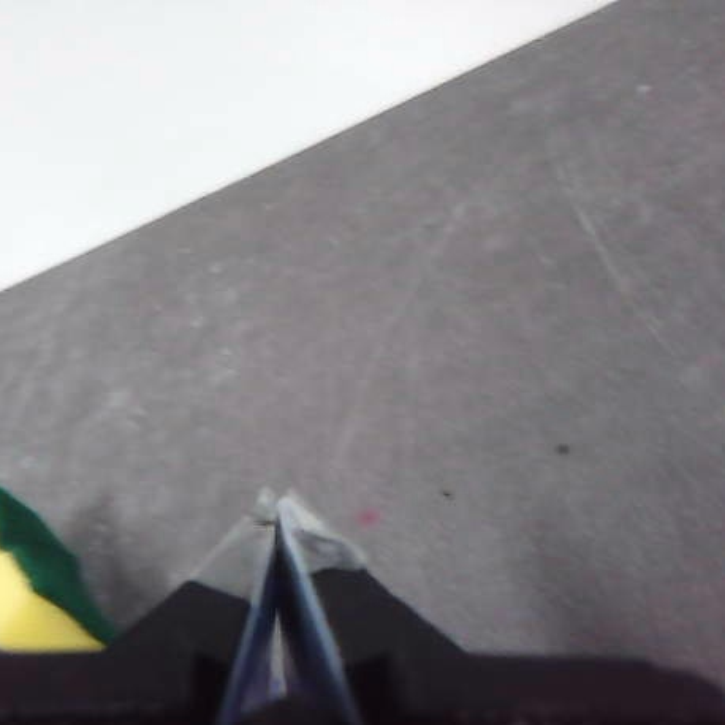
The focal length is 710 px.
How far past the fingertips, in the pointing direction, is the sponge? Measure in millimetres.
113 mm from the fingertips.
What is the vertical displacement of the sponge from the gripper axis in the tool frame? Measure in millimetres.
Around 104 mm down, I think.
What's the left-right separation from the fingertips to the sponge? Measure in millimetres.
From here, 98 mm left.
